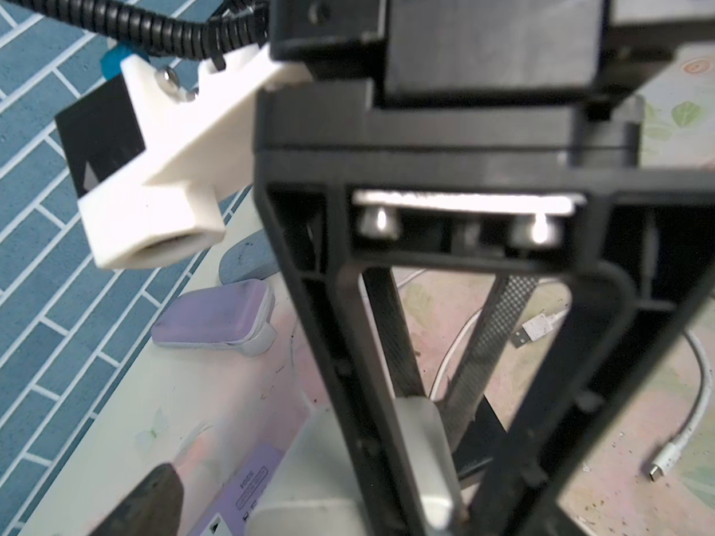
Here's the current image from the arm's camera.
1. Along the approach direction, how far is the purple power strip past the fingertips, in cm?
12.6 centimeters
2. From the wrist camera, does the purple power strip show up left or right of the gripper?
left
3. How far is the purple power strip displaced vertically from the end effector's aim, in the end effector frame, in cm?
down: 21.8 centimeters
